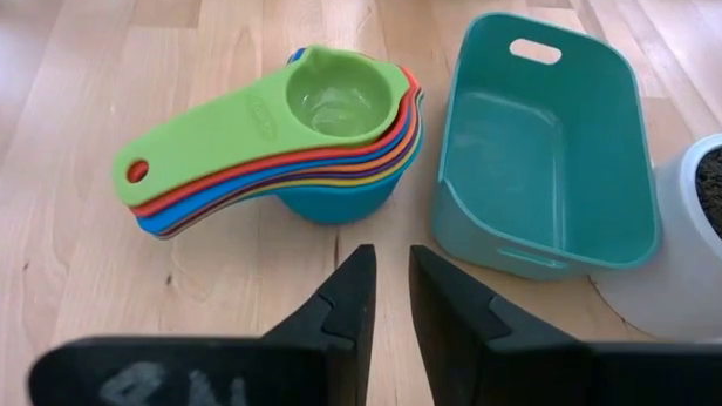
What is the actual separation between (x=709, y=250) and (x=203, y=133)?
0.222 meters

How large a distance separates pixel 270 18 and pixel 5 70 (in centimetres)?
17.3

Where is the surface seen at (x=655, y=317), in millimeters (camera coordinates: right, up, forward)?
(158, -61, 202)

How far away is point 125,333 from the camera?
0.175 meters

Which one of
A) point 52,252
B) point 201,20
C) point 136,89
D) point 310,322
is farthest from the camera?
point 201,20

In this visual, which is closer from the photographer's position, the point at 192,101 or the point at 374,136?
the point at 374,136

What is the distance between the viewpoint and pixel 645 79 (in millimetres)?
320

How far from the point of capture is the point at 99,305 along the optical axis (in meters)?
0.178

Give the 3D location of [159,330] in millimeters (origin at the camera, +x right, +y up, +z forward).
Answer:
(-97, -61, 178)

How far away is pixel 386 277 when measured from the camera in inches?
8.17

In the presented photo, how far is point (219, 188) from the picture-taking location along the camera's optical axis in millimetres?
153

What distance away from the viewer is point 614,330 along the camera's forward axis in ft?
0.702

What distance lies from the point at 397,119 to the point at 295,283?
99 millimetres

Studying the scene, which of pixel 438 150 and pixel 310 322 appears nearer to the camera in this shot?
pixel 310 322

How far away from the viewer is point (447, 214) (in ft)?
0.609

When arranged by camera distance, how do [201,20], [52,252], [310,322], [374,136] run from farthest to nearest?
[201,20] → [52,252] → [374,136] → [310,322]

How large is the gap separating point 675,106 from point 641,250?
0.211 m

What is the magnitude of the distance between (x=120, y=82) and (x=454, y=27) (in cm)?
25.5

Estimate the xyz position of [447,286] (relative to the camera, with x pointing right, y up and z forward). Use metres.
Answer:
(0.018, -0.018, 0.079)

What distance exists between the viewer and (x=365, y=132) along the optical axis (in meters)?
0.170

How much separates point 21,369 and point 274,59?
22.4cm

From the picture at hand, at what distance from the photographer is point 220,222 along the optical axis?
20.7 centimetres

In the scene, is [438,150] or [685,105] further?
[685,105]
